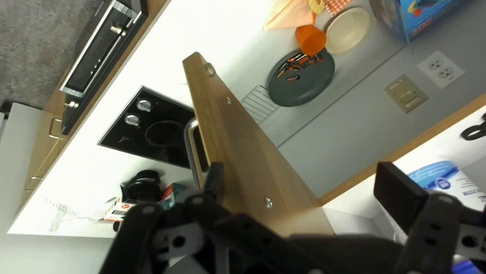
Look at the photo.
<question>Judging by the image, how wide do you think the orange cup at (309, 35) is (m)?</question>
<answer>Just about 0.082m.</answer>
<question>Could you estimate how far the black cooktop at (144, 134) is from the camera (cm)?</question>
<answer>Maybe 100.6cm.</answer>
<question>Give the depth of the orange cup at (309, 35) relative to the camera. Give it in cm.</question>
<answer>I'd estimate 80.6cm.</answer>
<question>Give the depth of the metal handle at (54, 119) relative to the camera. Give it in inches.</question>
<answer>52.7in from the camera.</answer>
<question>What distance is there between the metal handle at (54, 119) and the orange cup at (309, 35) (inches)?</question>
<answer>~48.7in</answer>
